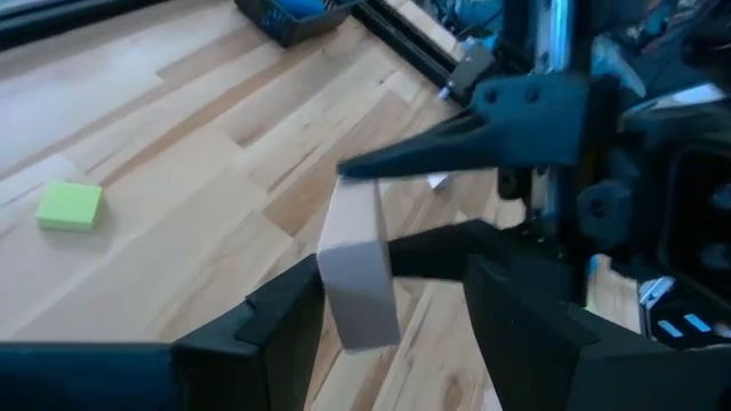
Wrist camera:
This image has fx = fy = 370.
After the wrist spins the camera half a turn around its viewing axis, where would the green block located at <66, 211> be relative to the plain tan block located at <351, 250>: right or left? Right.
Suppose the green block located at <66, 211> leans over sideways onto the plain tan block located at <351, 250>. Which side of the green block located at <66, 211> should be propped, right or left, camera's view? Right.
